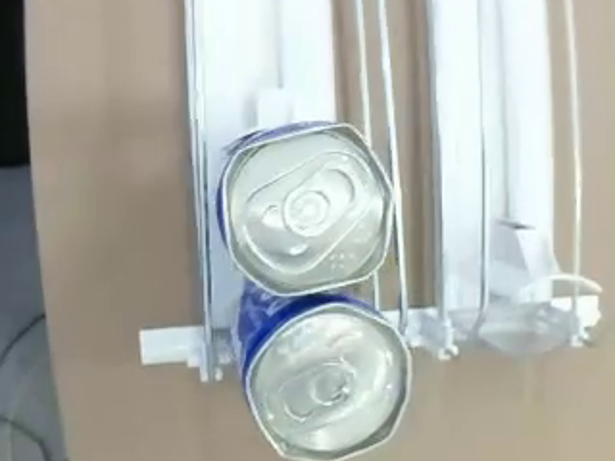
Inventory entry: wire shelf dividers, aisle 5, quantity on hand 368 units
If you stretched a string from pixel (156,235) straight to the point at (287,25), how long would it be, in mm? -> 119 millimetres
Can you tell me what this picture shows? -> Two blue cans with silver tops sit one beside the other on a white rack with metal wire rails, over a brown surface.
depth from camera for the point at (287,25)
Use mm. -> 326 millimetres
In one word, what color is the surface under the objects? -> Brown
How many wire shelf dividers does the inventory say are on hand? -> The inventory lists 368 units on hand.
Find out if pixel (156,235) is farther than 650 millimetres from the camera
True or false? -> False
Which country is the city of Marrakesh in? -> Marrakesh is in Morocco.
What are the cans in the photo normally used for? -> Holding drinks
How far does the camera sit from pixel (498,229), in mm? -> 333 millimetres
